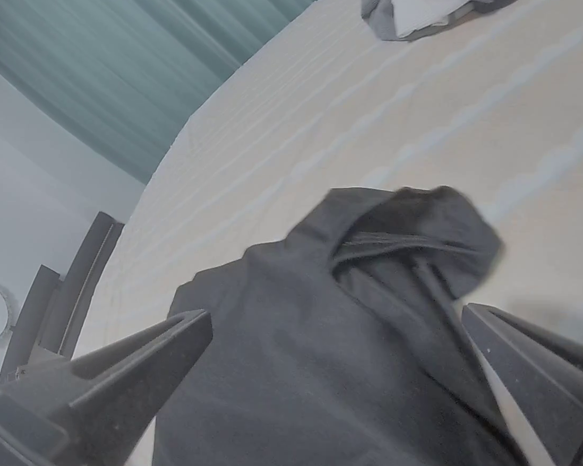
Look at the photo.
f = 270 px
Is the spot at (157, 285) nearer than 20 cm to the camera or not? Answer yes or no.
No
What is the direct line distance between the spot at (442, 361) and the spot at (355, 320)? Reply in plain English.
Around 4.8 cm, point to point.
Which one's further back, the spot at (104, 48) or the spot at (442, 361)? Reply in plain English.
The spot at (104, 48) is farther.
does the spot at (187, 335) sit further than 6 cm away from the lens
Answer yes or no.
Yes
